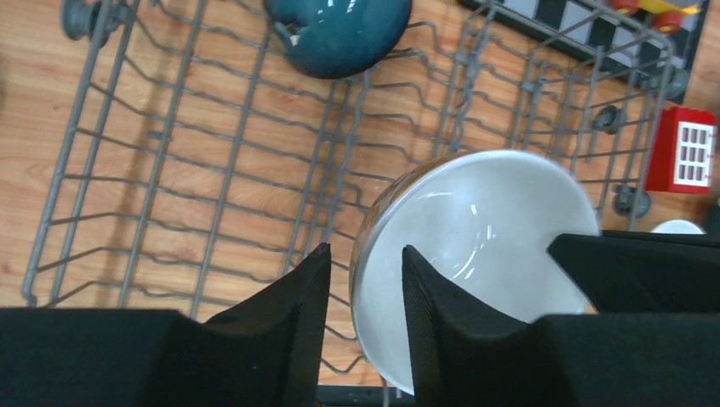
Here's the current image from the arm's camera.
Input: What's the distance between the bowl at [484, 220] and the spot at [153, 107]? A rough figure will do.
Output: 29 cm.
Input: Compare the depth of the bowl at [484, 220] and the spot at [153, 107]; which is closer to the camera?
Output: The bowl at [484, 220].
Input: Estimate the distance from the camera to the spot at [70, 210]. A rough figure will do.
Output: 30 cm.
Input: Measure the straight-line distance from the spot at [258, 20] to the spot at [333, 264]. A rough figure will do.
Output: 24 cm.
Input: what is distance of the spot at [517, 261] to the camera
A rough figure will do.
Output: 19 cm.
